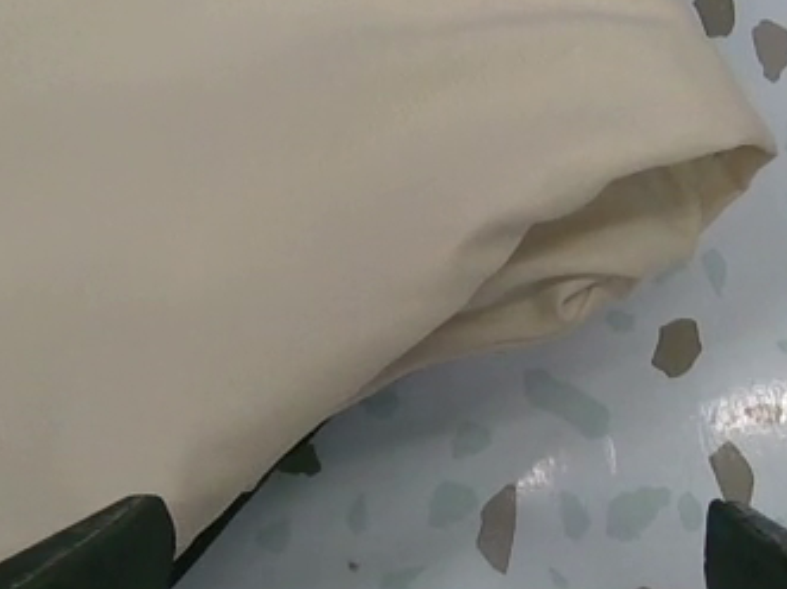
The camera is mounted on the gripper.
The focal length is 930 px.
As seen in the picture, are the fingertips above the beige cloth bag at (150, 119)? no
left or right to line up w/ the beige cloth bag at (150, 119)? left
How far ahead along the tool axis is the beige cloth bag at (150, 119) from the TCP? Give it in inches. 2.6 inches
